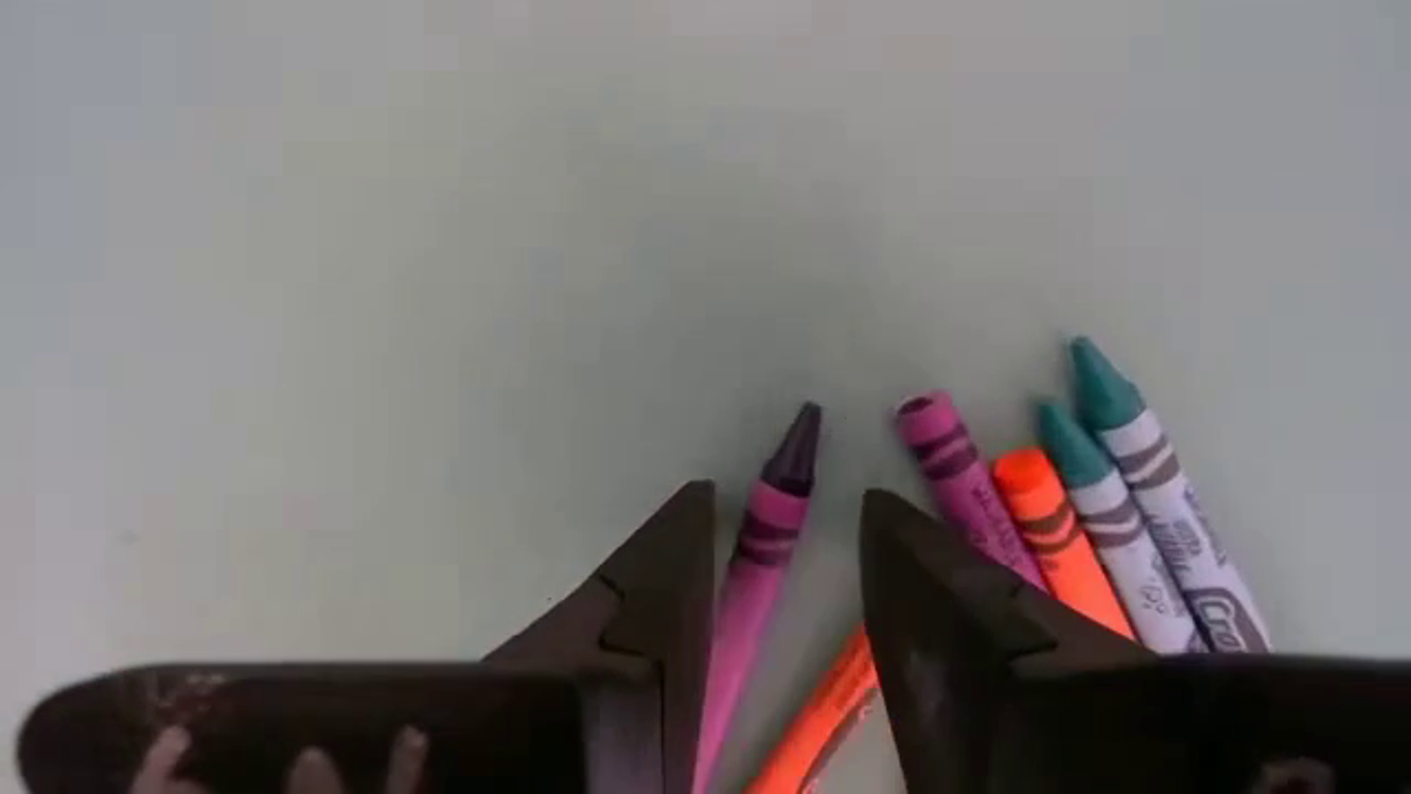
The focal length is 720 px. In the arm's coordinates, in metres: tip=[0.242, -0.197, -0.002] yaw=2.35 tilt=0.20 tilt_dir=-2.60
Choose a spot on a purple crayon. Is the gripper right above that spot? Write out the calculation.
Purple crayon: pixel (761, 576)
Going straight down, the gripper lands at: (786, 520)
Error right in the image: about -0.004 m
Error up in the image: about -0.007 m
Image right, in the arm's axes = (cos(yaw), sin(yaw)) = (cos(2.35), sin(2.35)) = (-0.703, 0.711)
Image up, in the arm's axes = (-sin(yaw), cos(yaw)) = (-0.711, -0.703)
Move = error right * image right + error up * image up = -0.004 * (-0.703, 0.711) + (-0.007) * (-0.711, -0.703) = (0.008, 0.002) m
Goal = tip + move = (0.242, -0.197) + (0.008, 0.002) = (0.250, -0.195) m
Length of the move = sqrt(0.008^2 + 0.002^2) = 0.008 m
Lined up (within 0.02 m)? 0.008 < 0.02, so yes
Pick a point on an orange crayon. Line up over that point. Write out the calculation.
Orange crayon: pixel (821, 711)
Going straight down, the gripper lands at: (786, 520)
Error right in the image: about 0.006 m
Error up in the image: about -0.030 m
Image right, in the arm's axes = (cos(yaw), sin(yaw)) = (cos(2.35), sin(2.35)) = (-0.703, 0.711)
Image up, in the arm's axes = (-sin(yaw), cos(yaw)) = (-0.711, -0.703)
Move = error right * image right + error up * image up = 0.006 * (-0.703, 0.711) + (-0.030) * (-0.711, -0.703) = (0.017, 0.025) m
Goal = tip + move = (0.242, -0.197) + (0.017, 0.025) = (0.259, -0.172) m
Length of the move = sqrt(0.017^2 + 0.025^2) = 0.030 m
Already lined up (within 0.02 m)? 0.030 >= 0.02, so no
